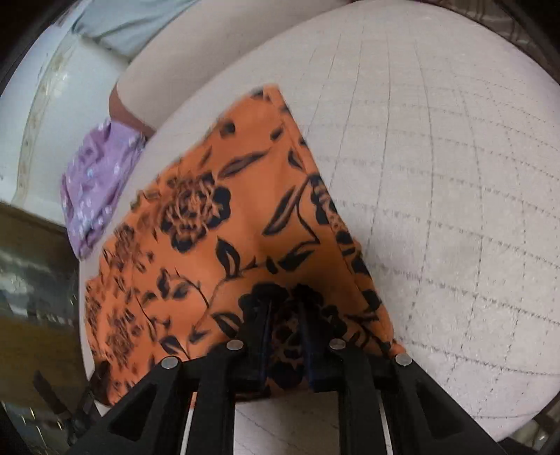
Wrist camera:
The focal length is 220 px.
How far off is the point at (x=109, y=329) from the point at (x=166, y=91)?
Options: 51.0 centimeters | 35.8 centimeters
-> 51.0 centimeters
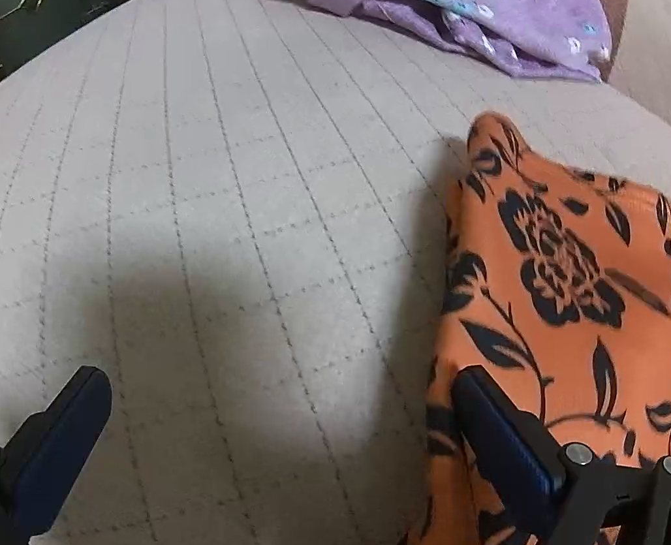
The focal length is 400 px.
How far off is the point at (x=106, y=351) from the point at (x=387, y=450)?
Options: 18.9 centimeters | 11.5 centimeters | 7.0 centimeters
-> 11.5 centimeters
